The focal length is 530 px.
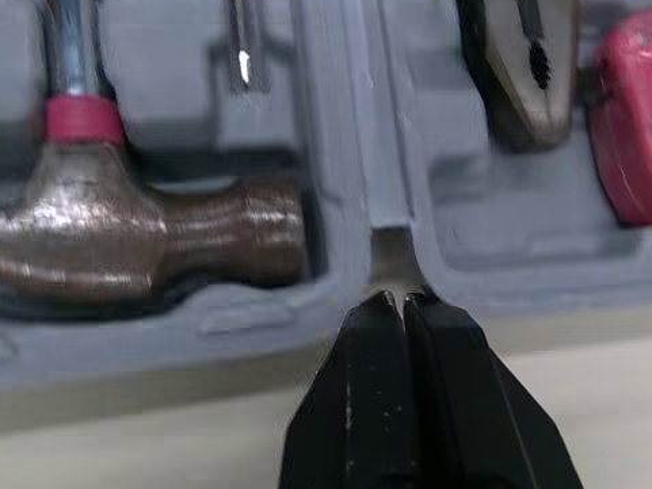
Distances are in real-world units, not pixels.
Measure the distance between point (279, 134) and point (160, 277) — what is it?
0.034 m

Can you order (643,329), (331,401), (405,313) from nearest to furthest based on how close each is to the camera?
(331,401) < (405,313) < (643,329)

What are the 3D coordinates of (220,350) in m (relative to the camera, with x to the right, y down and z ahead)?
(-0.017, 0.017, 0.087)

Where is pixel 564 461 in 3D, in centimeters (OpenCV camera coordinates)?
(2.8, 2.5, 5.9)

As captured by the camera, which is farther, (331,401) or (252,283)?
(252,283)

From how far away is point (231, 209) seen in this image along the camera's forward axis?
0.093 m

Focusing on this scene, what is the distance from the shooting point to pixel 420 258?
0.314ft

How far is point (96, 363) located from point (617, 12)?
134 mm

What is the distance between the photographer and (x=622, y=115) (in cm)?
11.0

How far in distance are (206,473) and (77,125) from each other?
0.220 ft

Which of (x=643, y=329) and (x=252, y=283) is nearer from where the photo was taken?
(x=252, y=283)

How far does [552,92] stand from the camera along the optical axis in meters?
0.106

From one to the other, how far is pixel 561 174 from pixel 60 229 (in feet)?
0.341

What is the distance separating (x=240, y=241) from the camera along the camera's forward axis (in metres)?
0.092

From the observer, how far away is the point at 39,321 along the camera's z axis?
0.090 m

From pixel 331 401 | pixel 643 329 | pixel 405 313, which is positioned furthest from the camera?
pixel 643 329

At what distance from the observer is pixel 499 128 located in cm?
11.2

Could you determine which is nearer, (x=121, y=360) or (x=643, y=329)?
(x=121, y=360)

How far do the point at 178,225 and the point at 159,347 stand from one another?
0.81 inches

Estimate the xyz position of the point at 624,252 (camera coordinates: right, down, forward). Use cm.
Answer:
(6.3, 0.2, 10.7)

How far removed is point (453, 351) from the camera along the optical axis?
0.074 m

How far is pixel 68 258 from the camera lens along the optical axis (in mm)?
89
